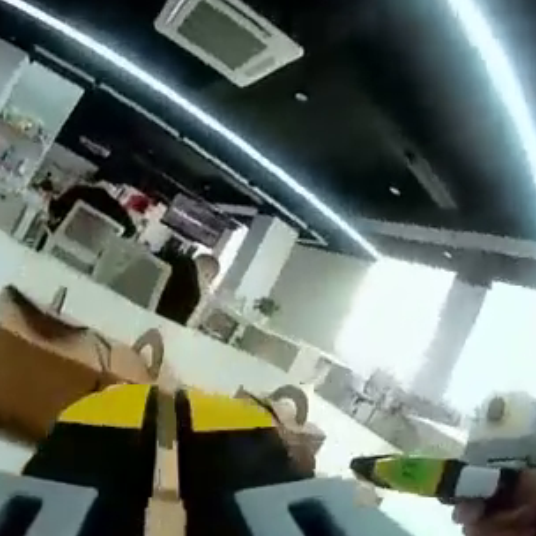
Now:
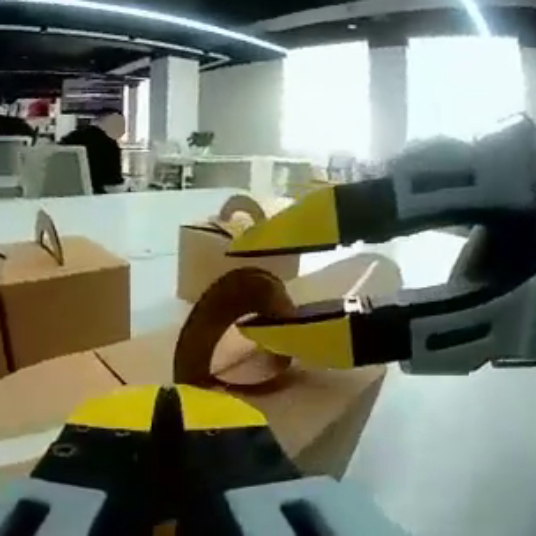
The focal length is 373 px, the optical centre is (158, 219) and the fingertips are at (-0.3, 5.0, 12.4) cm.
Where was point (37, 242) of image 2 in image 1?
[135, 349]
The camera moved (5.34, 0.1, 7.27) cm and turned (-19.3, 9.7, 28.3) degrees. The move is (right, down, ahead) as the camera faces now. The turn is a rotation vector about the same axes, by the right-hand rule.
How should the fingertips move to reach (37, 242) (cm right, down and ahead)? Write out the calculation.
In image 1: (135, 349)
Lens distortion: too large to triangulate
Depth by eye ~ 31.0 cm
Right of the camera ~ -10.4 cm
Down from the camera ~ 2.0 cm
Offset = (right, down, depth) - fingertips = (-10.4, 2.0, 31.0) - (-0.3, 5.0, 12.4) = (-10.1, -3.0, 18.6) cm
Between the fingers? no
